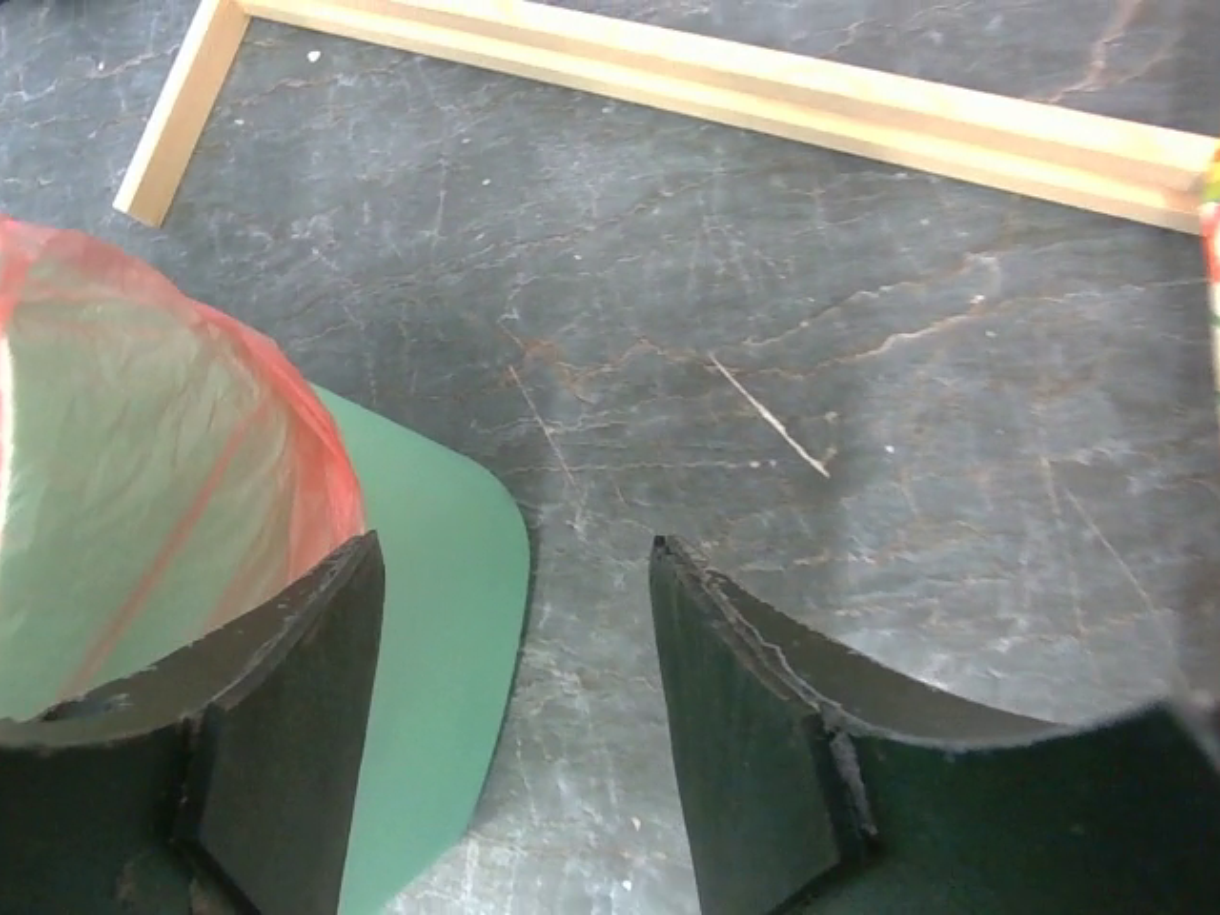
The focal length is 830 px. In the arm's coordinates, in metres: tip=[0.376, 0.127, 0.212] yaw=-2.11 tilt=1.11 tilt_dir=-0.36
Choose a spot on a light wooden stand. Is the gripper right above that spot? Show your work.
Light wooden stand: pixel (1097, 162)
Spot straight below the gripper: (688, 588)
Gap right in the image: about 0.148 m
Gap up in the image: about 0.139 m
Image right, in the arm's axes = (cos(yaw), sin(yaw)) = (cos(-2.11), sin(-2.11)) = (-0.513, -0.858)
Image up, in the arm's axes = (-sin(yaw), cos(yaw)) = (0.858, -0.513)
Move = gap right * image right + gap up * image up = 0.148 * (-0.513, -0.858) + 0.139 * (0.858, -0.513) = (0.043, -0.198) m
Goal = tip + move = (0.376, 0.127) + (0.043, -0.198) = (0.419, -0.071) m
Distance to move = sqrt(0.043^2 + (-0.198)^2) = 0.203 m
Lined up (within 0.02 m)? 0.203 >= 0.02, so no
